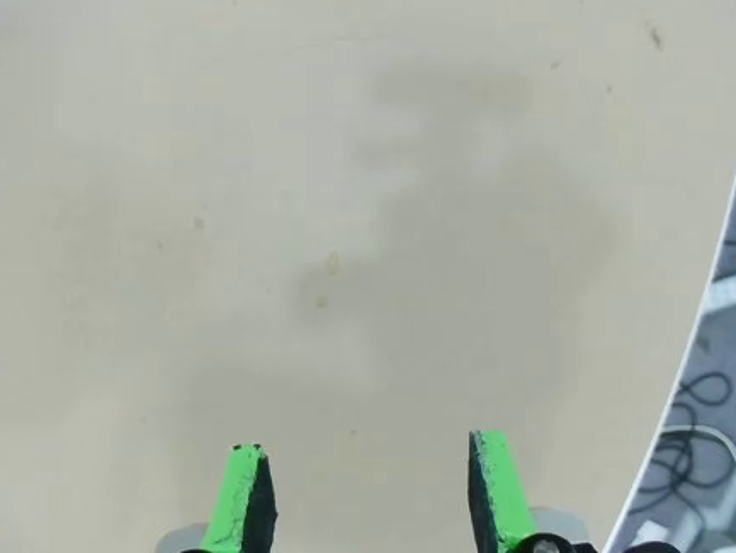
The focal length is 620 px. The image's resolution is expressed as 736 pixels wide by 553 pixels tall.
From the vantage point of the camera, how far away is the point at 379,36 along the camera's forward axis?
31.5 centimetres

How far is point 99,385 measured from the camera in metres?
0.355

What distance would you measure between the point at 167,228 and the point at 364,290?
11.7 cm

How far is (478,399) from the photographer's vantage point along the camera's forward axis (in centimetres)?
35.6

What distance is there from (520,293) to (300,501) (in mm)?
187

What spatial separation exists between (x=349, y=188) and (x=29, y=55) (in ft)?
0.688

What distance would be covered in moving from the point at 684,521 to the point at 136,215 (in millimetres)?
1596

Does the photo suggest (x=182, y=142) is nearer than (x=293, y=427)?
Yes

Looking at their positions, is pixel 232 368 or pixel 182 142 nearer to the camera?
pixel 182 142

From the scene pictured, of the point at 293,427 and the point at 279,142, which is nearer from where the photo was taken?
the point at 279,142

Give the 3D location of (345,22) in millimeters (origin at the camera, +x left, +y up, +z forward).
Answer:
(12, 137, 314)

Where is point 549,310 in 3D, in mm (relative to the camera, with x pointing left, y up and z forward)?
(-105, -19, 345)

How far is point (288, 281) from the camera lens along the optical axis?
1.122 feet

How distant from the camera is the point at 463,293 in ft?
1.127

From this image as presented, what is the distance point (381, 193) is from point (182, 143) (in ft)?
0.371

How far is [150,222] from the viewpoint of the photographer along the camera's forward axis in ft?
1.098

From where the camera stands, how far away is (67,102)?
320 mm

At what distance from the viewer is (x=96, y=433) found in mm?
361

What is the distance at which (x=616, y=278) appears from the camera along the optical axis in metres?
0.342

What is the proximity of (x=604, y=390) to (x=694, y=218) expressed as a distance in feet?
0.390

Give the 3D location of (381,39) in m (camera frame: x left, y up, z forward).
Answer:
(-0.007, 0.127, 0.316)
